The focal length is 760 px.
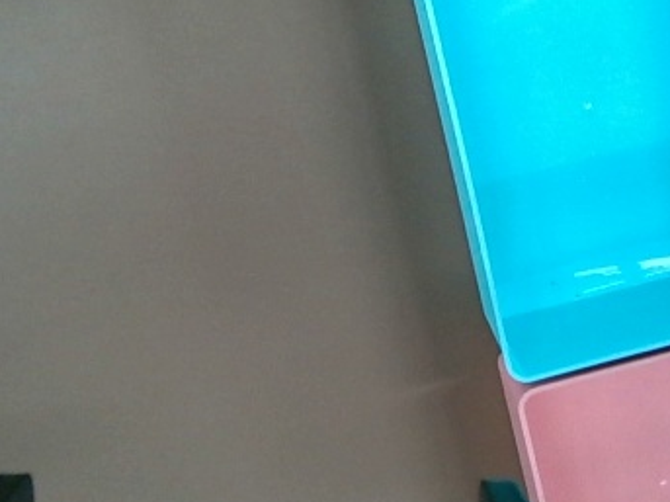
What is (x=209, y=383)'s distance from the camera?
620 mm

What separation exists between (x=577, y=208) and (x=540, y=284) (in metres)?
0.067

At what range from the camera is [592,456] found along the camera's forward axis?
64.7cm

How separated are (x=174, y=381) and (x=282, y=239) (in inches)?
5.83

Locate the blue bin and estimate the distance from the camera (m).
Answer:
[631, 100], 0.583 m

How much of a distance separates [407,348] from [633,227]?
204 mm

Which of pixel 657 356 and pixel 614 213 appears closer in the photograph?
pixel 657 356

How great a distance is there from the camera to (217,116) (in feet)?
1.877

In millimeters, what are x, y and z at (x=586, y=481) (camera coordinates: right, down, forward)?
(213, 195, 652)

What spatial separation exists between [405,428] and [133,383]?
0.227 meters

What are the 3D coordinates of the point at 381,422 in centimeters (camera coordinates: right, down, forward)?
(3.9, 14.2, 63.4)

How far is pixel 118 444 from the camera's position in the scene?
0.628 m

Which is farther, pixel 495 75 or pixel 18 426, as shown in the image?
pixel 18 426

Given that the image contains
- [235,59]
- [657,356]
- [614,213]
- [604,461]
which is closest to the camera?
[657,356]

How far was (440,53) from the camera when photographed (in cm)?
48.4

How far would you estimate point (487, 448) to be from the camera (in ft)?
2.112

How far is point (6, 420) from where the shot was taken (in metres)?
0.619

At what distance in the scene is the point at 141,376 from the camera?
0.616 metres
